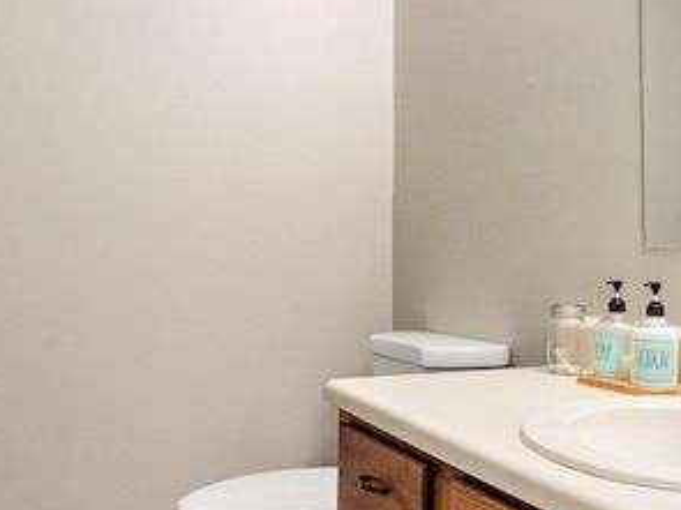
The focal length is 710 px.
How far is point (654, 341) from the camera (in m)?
1.176
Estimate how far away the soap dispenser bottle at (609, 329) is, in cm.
128.6
